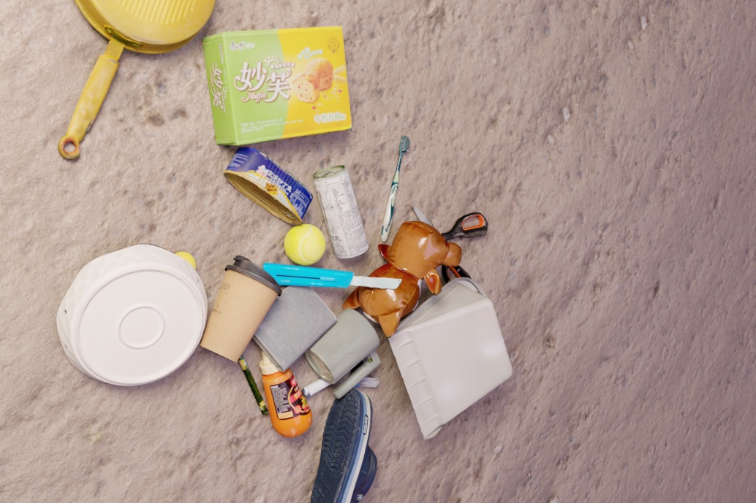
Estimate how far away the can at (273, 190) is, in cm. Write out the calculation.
Edge pixels: (232, 158), (305, 212)
True size parallel to the image plane ≈ 13.8 cm
Size in pixels = √((305 - 232)² + (212 - 158)²) = 91 px
Focal length ≈ 670 px
Depth = focal length · true size / size in pixels = 670 · 13.8 / 91 = 101.6 cm
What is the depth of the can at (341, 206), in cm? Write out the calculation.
Edge pixels: (327, 167), (353, 258)
True size parallel to the image plane ≈ 15.5 cm
Size in pixels = √((353 - 327)² + (258 - 167)²) = 95 px
Depth = focal length · true size / size in pixels = 670 · 15.5 / 95 = 109.3 cm
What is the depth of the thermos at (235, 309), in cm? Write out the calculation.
Edge pixels: (260, 266), (208, 350)
True size parallel to the image plane ≈ 14.5 cm
Size in pixels = √((260 - 208)² + (350 - 266)²) = 99 px
Depth = focal length · true size / size in pixels = 670 · 14.5 / 99 = 98.1 cm
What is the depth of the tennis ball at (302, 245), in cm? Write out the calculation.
Edge pixels: (283, 245), (326, 245)
True size parallel to the image plane ≈ 6.7 cm
Size in pixels = 326 - 283 = 43 px
Depth = focal length · true size / size in pixels = 670 · 6.7 / 43 = 104.4 cm
